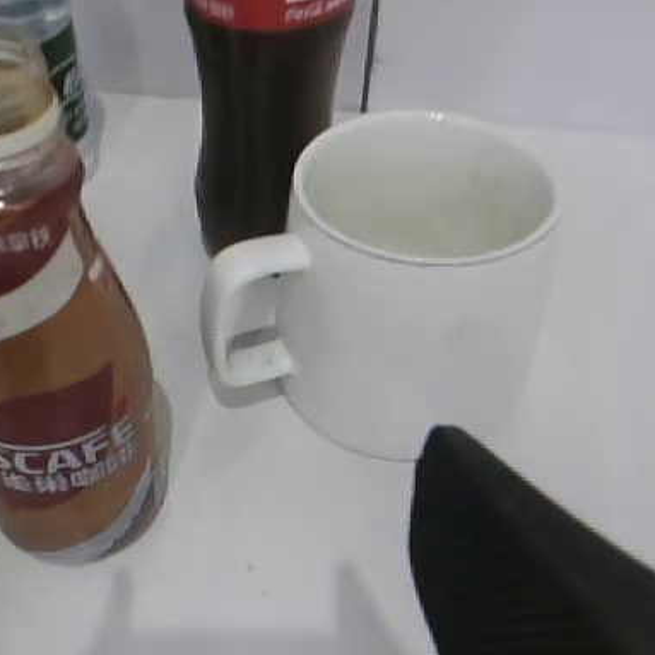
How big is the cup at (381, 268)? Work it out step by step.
True size ≈ 11.4 cm
Endpoints: (337, 444), (420, 114)
Size in pixels = sqrt((420 - 337)^2 + (444 - 114)^2) = 340 px
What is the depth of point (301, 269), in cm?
25.3
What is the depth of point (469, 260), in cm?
23.0
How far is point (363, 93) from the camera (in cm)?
44.2
